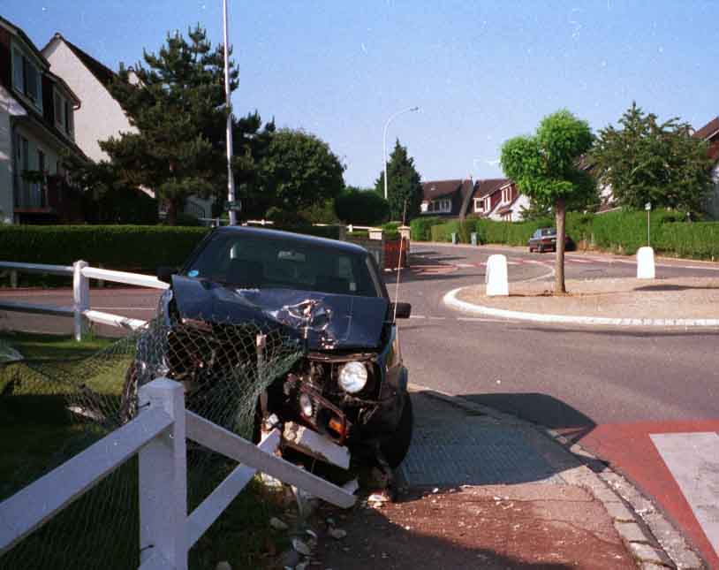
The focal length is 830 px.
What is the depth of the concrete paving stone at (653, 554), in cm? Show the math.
Opposite edges: (628, 544), (672, 569)
Real size ~ 28.2 cm
Size in the image = sqrt((672 - 628)**2 + (569 - 544)**2) = 51 px
Depth = focal length * real size / size in the image = 830 * 28.2 / 51 = 458.9 cm
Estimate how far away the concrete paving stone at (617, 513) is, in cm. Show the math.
Opposite edges: (604, 504), (634, 519)
Real size ~ 22.1 cm
Size in the image = sqrt((634 - 604)**2 + (519 - 504)**2) = 34 px
Depth = focal length * real size / size in the image = 830 * 22.1 / 34 = 539.5 cm
